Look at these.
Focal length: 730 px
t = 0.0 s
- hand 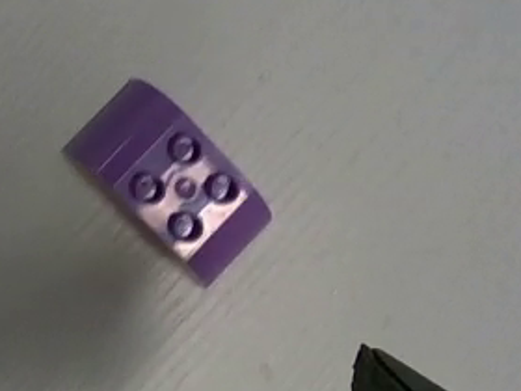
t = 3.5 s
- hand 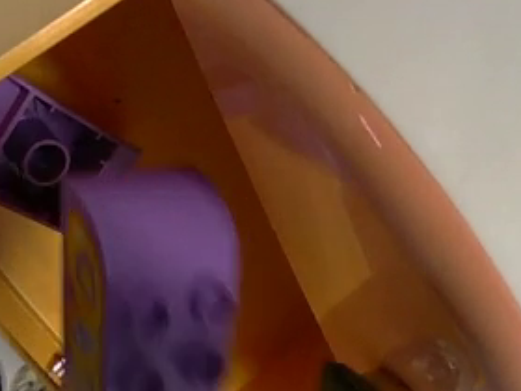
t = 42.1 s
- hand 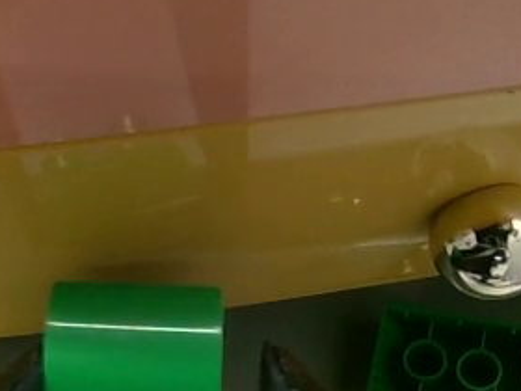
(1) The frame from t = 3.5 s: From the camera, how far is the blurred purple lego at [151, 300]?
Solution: It's 128 millimetres away.
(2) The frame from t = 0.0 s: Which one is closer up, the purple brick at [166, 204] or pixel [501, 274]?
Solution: The purple brick at [166, 204], it seems.
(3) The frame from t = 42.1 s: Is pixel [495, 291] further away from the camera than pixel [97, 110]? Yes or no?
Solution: Yes
